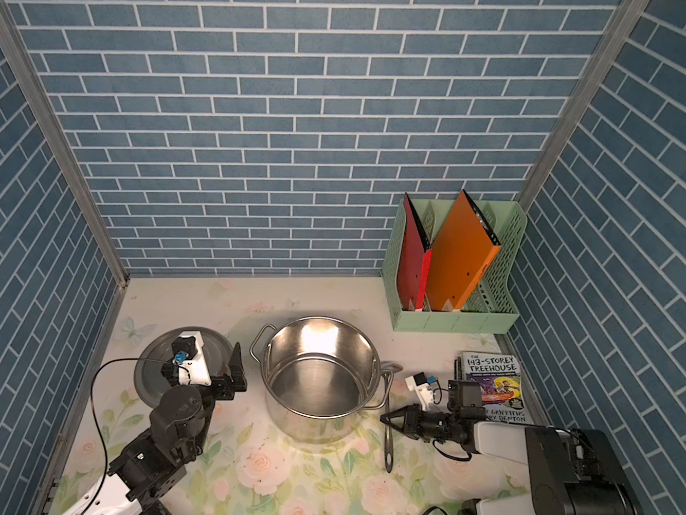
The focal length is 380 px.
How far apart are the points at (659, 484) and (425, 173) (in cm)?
80.0
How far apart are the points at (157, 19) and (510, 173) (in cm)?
90.7
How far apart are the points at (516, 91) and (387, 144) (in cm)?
28.9
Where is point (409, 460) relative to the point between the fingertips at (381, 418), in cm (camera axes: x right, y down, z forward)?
5.6, 8.8, -3.0
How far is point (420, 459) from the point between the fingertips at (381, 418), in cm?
12.3
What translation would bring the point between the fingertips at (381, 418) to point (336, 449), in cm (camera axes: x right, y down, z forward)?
-10.9, 6.8, -1.9
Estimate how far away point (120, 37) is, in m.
0.759
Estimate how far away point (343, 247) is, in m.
1.177
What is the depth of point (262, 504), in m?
0.800
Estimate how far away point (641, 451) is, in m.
0.715
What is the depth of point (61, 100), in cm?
84.8
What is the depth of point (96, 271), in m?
1.123
